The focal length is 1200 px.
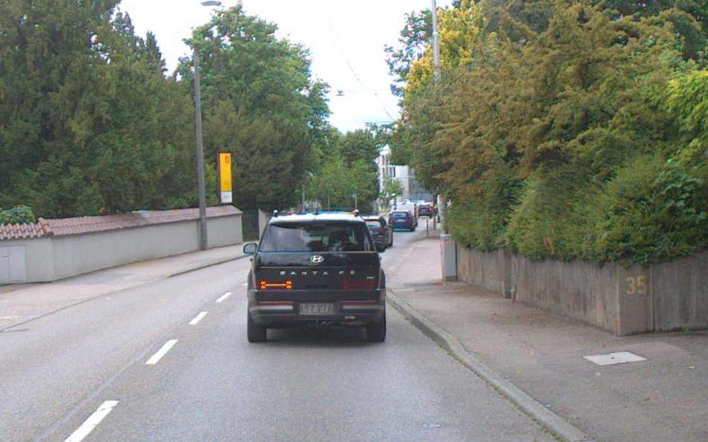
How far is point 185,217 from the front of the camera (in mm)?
54686

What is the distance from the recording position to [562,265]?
17.6m

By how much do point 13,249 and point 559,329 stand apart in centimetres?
2425

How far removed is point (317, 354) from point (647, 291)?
4.00 metres

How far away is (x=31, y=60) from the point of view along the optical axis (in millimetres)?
43966

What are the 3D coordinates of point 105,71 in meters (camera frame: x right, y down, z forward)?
(-9.03, -5.19, 43.43)

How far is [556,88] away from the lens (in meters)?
17.7

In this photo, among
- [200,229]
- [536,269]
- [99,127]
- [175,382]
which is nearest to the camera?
[175,382]

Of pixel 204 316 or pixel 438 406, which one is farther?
pixel 204 316

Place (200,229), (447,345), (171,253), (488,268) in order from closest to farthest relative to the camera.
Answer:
1. (447,345)
2. (488,268)
3. (171,253)
4. (200,229)

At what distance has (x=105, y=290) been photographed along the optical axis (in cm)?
3224

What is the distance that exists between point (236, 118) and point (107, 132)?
31083 mm

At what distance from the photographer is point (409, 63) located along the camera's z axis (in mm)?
70652

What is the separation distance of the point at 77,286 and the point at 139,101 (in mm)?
15835

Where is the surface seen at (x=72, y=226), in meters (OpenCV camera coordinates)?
(-9.17, 0.17, 38.84)

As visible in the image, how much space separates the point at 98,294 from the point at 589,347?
19429 mm

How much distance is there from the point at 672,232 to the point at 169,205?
45059mm

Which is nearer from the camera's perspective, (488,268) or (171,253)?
(488,268)

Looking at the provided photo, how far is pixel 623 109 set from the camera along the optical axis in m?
15.5

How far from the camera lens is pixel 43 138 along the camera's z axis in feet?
151

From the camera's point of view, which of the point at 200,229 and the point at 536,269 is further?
the point at 200,229

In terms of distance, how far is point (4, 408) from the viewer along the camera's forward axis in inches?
407

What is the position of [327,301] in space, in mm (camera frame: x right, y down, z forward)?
(-333, 971, 15187)
